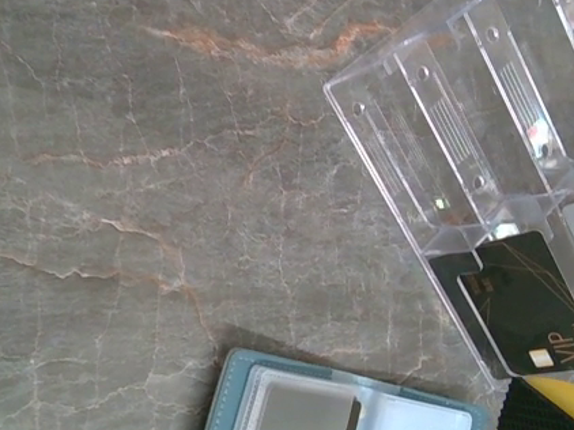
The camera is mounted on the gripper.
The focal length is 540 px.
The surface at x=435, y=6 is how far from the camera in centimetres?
29.3 centimeters

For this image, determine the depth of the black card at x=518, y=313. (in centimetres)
28.1 centimeters

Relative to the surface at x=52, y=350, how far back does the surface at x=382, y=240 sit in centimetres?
8.3 centimeters

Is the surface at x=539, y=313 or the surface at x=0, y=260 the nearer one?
The surface at x=0, y=260

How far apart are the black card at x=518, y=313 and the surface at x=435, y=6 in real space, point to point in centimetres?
16.6 centimeters

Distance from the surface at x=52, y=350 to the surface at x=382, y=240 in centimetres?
16.1 centimeters

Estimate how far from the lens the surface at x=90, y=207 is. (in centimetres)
19.6 centimeters

